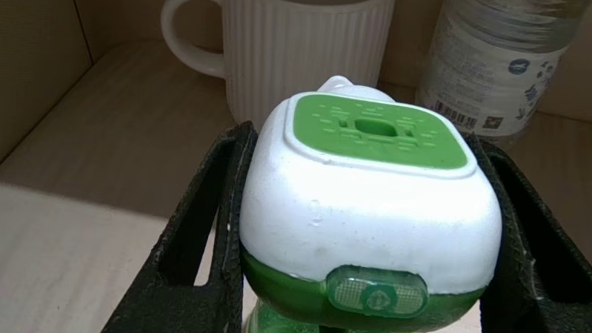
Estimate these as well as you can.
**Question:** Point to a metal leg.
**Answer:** not in frame

